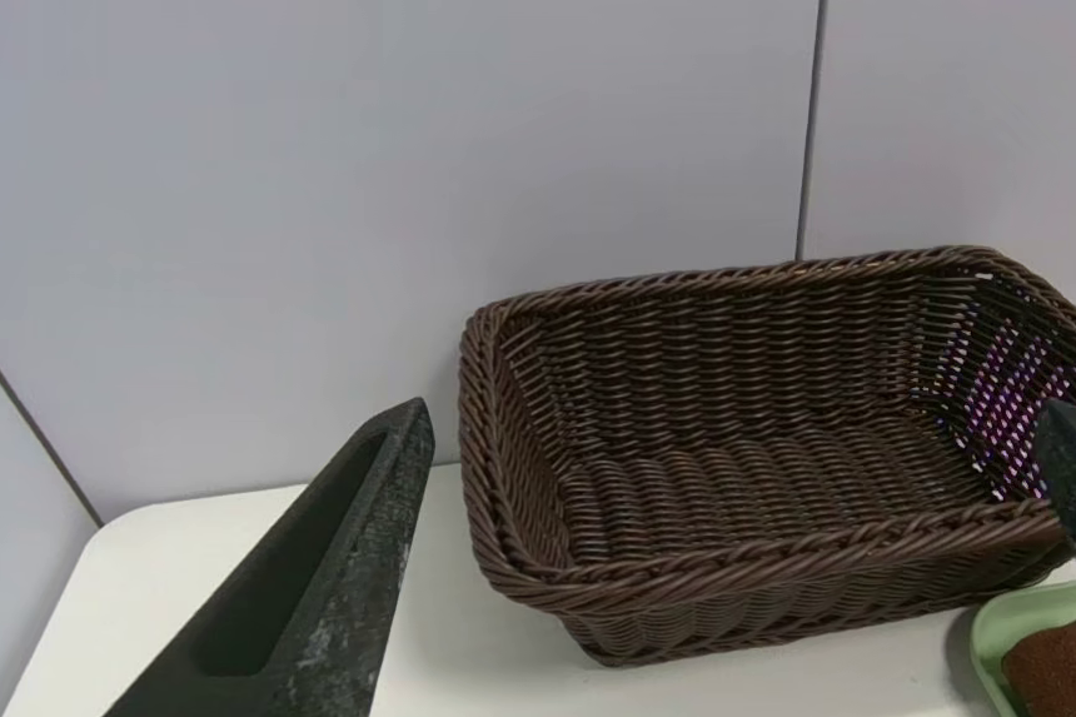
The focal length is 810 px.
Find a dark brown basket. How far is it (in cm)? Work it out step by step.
Position in the image: (753, 477)
Edge pixels: (805, 262), (859, 626)
Size in pixels = sqrt((859 - 805)**2 + (626 - 262)**2) = 368 px
Real size ~ 19.0 cm
Distance from the camera = focal length * real size / size in pixels = 810 * 19.0 / 368 = 41.8 cm
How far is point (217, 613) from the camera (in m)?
0.078
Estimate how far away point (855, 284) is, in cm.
43.7
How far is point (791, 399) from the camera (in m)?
0.469
